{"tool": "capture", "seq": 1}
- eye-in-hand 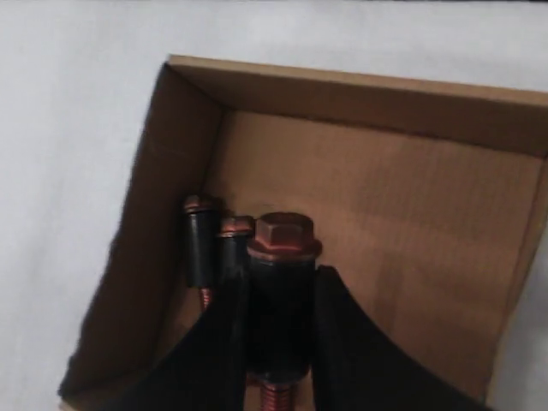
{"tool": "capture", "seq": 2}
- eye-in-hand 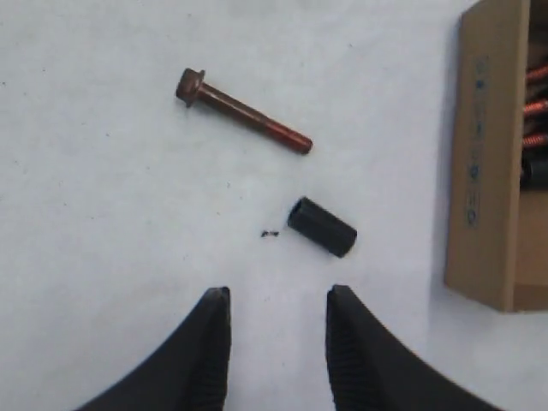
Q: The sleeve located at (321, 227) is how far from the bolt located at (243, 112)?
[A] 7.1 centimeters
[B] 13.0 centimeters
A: A
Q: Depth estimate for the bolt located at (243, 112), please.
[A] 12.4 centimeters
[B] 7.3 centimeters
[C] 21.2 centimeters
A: C
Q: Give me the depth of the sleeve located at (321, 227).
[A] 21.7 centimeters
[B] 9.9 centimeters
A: A
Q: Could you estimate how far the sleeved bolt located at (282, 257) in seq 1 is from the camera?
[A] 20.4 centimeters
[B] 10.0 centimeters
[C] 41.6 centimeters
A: B
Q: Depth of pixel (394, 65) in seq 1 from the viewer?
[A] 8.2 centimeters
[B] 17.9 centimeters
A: B
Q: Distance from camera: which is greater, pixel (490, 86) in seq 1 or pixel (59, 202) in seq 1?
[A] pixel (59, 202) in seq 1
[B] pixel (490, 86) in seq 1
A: A
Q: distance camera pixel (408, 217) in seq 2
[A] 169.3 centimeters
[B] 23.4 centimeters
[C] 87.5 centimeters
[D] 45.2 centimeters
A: B
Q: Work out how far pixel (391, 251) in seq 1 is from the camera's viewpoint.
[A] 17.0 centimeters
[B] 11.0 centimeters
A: A
